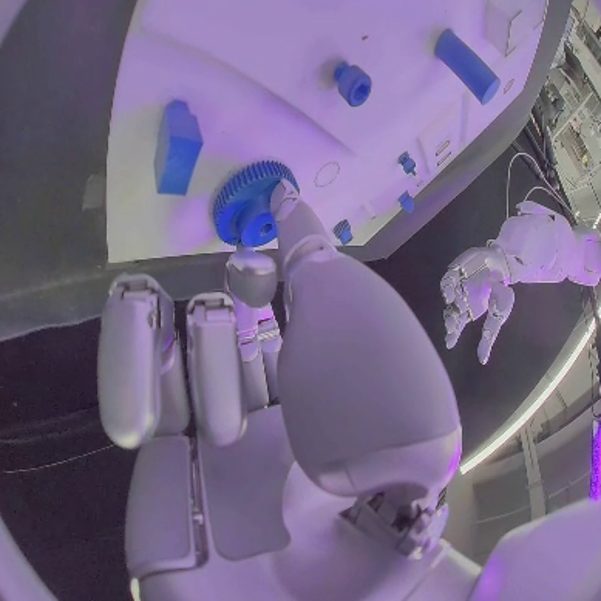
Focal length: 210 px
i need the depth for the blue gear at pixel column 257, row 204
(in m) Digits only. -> 0.114
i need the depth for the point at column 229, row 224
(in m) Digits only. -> 0.120
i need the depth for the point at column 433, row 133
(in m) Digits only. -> 0.153
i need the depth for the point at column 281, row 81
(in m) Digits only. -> 0.062
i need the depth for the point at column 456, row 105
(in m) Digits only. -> 0.132
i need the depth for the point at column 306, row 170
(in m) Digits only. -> 0.135
